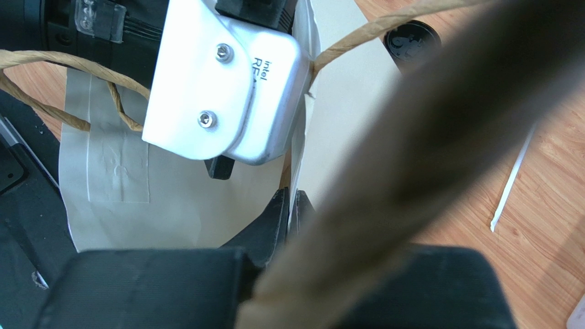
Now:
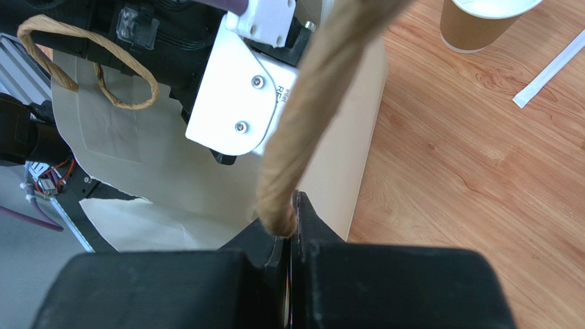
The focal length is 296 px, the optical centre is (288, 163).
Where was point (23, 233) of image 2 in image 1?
out of view
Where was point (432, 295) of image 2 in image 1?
on the gripper
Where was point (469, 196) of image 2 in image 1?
hidden
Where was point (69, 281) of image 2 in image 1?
on the gripper
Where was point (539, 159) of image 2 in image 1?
[461, 229]
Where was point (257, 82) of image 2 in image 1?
moved
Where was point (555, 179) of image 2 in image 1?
[470, 247]
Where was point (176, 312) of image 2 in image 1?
on the gripper
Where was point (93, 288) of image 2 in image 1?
on the gripper
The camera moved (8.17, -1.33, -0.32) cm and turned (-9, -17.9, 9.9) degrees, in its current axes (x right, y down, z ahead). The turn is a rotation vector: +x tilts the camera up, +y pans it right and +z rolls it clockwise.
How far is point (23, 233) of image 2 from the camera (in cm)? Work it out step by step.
Match in image 1: out of view, so can't triangulate
Depth by eye ~ 49.5 cm
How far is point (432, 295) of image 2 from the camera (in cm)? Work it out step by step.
Match in image 1: it moves with the camera, so can't triangulate
Depth by eye ~ 3.1 cm
